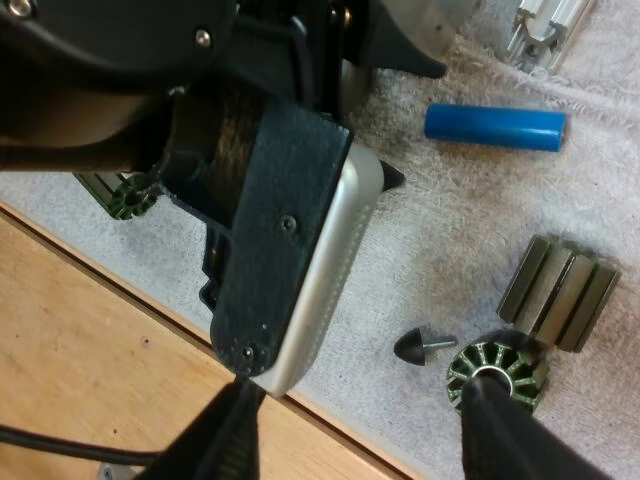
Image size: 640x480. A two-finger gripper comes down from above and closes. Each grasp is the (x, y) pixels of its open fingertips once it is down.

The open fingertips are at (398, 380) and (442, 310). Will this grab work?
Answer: Yes

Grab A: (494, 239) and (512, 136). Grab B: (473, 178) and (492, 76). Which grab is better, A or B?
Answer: B

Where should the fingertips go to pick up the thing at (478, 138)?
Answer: [[486, 169], [502, 86]]

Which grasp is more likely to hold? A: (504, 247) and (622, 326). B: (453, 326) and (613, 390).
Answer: A

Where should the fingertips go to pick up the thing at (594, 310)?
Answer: [[496, 261], [627, 323]]

